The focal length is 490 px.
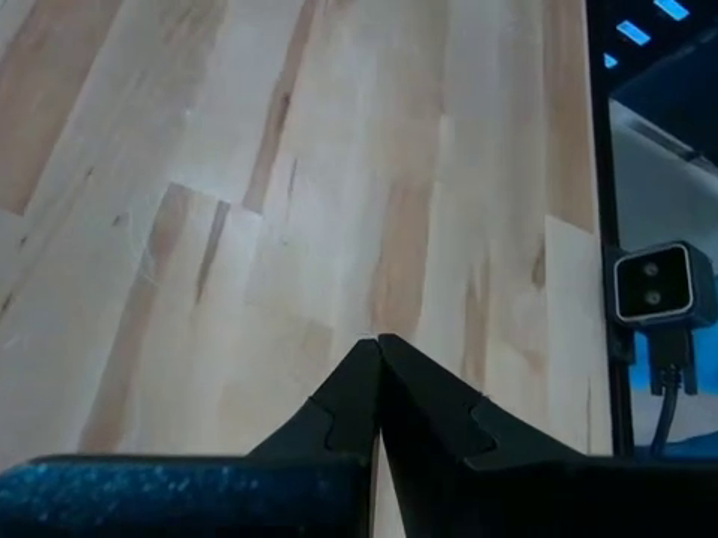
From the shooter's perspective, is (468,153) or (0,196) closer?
(0,196)

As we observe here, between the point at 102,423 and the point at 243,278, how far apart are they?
7.6 centimetres

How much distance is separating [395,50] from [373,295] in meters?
0.15

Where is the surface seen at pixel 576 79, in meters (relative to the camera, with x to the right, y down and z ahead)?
(0.166, -0.144, 0.376)

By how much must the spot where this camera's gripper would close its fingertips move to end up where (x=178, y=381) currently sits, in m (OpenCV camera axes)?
(-0.075, 0.023, 0.072)

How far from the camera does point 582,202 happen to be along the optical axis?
0.34 m

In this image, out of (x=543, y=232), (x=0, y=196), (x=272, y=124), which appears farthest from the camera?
(x=543, y=232)

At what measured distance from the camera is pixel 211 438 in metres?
0.18

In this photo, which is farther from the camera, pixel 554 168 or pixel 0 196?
pixel 554 168

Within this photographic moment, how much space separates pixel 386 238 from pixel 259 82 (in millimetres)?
99

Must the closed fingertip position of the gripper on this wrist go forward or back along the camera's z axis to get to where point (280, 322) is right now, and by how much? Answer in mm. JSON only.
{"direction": "forward", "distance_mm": 99}

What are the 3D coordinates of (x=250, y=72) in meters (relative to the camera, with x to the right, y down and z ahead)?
(-0.053, -0.096, 0.235)

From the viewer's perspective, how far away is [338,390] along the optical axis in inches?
2.97

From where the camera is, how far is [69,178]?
0.18 m

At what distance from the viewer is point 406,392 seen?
79mm

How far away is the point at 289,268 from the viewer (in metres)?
0.22

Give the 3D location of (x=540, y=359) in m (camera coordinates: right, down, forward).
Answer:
(0.102, 0.051, 0.277)

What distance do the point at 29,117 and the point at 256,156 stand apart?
0.299 feet

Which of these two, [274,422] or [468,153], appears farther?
[468,153]

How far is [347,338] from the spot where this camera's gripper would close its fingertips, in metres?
0.11

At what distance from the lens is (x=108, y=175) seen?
0.623 ft

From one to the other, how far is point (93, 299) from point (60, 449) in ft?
0.17

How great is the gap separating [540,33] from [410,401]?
0.38 m

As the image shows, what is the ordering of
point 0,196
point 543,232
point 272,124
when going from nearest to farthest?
point 0,196 < point 272,124 < point 543,232

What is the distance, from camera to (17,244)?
168 millimetres

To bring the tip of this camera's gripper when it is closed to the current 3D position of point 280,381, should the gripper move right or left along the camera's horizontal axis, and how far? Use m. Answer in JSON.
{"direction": "left", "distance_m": 0.039}

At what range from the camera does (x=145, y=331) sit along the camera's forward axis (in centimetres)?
18.1
